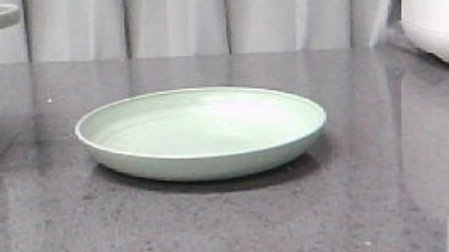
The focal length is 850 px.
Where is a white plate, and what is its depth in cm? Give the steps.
Pixel: (210, 133)
Opposite edges: (75, 133), (318, 133)
Size in the image = 318 - 75 = 243 px
Actual size ~ 18.5 cm
Distance from the camera = focal length * actual size / size in the image = 850 * 18.5 / 243 = 64.7 cm
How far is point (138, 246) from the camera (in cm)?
50.1
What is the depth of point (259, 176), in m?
0.603
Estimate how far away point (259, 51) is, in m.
1.050
